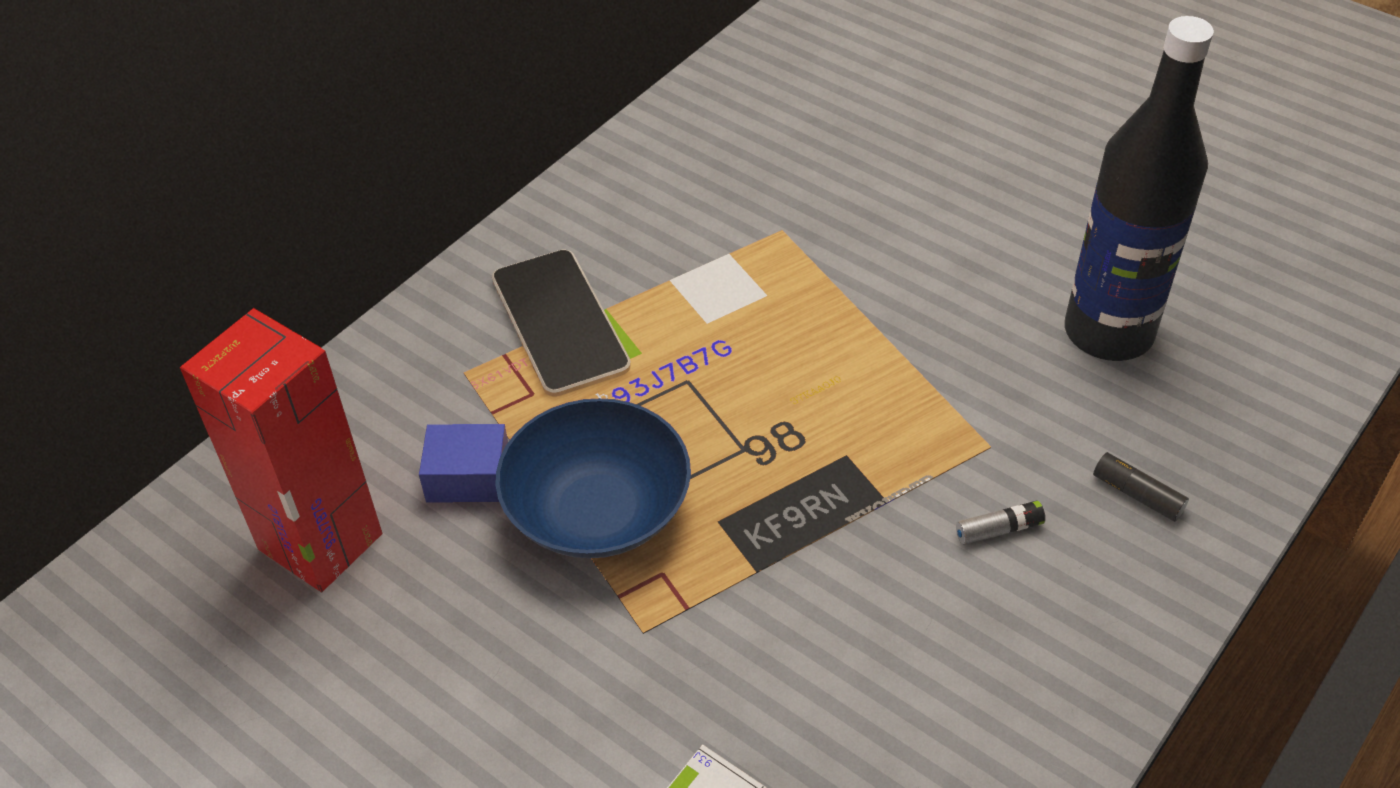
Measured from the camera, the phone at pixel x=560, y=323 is 126.4 centimetres away.
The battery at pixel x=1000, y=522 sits 111.2 centimetres from the camera.
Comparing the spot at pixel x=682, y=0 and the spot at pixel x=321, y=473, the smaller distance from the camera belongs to the spot at pixel x=321, y=473.
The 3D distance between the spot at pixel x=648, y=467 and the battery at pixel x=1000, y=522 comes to 27.0 centimetres.
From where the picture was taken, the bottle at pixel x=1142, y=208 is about 111.1 centimetres away.
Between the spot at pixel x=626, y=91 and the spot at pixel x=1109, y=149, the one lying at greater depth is the spot at pixel x=626, y=91.
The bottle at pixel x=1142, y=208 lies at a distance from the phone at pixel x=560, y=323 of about 47.9 centimetres.
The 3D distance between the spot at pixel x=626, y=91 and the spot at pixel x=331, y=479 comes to 94.0 centimetres.
